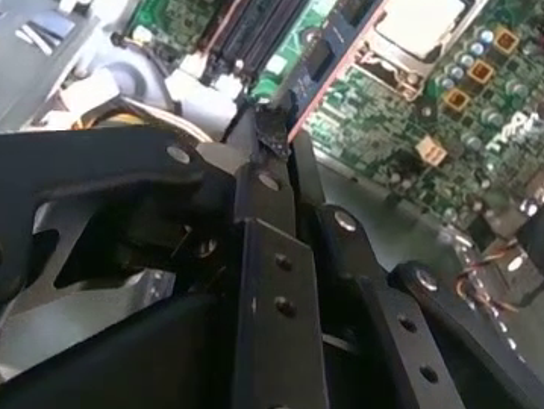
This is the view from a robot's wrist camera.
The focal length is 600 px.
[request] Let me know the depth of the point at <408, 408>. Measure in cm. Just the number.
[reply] 7.7
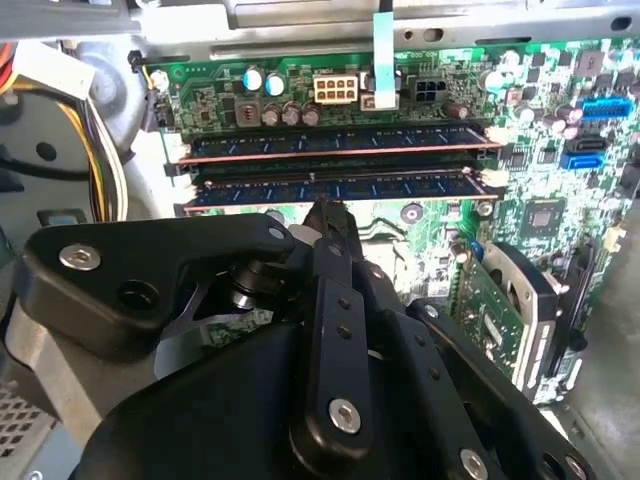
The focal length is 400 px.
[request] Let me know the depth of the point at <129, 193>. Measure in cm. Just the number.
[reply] 21.4
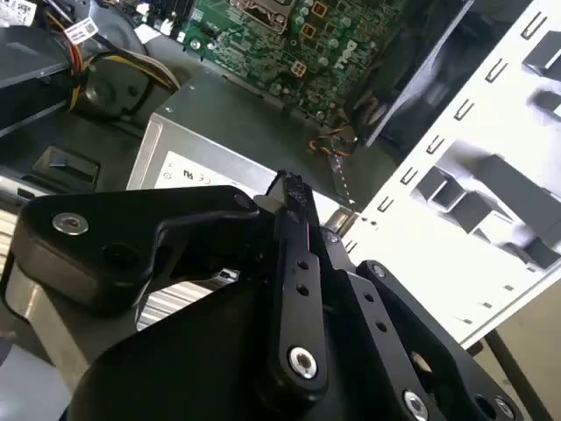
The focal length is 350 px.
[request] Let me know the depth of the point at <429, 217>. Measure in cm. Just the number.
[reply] 42.0
